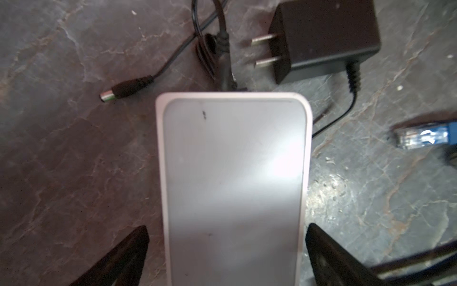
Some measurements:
As the camera sees it, on which side, right or left, is the adapter free to be touched without a sideways swipe also catching the white switch?
Answer: right
Suppose I mirror this picture across its horizontal axis. Would the adapter then appear on the right or left?
Answer: right
